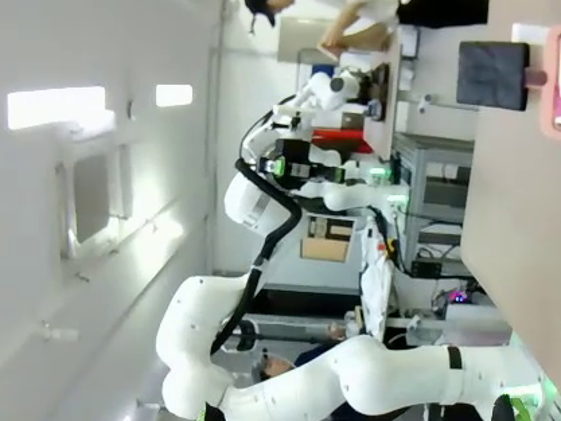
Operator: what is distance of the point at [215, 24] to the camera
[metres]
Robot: Approximately 5.082 m.
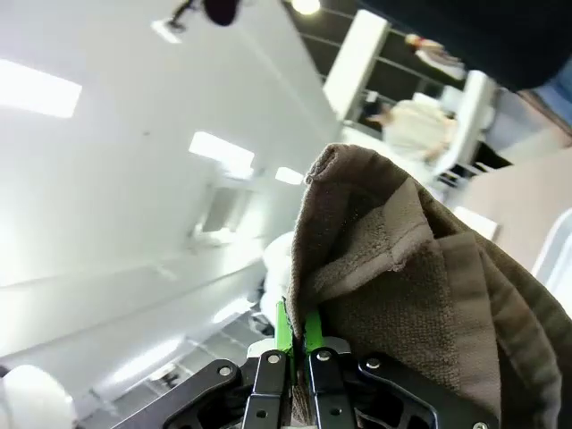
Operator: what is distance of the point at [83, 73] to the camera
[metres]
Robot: Approximately 1.346 m.
